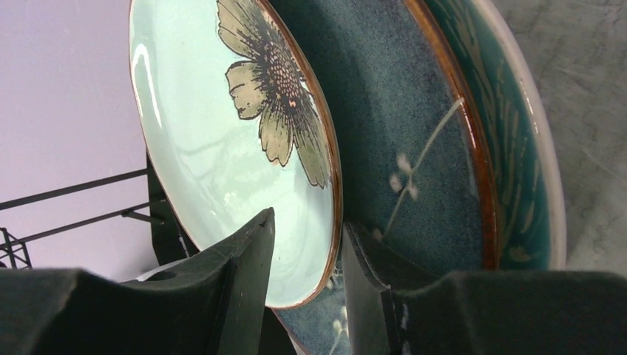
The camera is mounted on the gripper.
### How far is the surface at x=598, y=251 from where the picture was taken?
0.090 m

### In this picture, how far from the camera is the glossy teal plate at x=414, y=126?
0.098 m

### What depth would a depth sensor at the camera report for the surface at x=96, y=152?
0.574 m

### If you stretched a string from the surface at x=450, y=160 straight to the pale green floral plate at x=222, y=149, how long would it be?
0.141 m

### how far the glossy teal plate at x=414, y=126 from the surface at x=188, y=311
0.078 m

### Camera distance of the pale green floral plate at x=222, y=149?
0.194 m

### From the surface at x=501, y=296, how far is the surface at x=598, y=251?
0.086 m

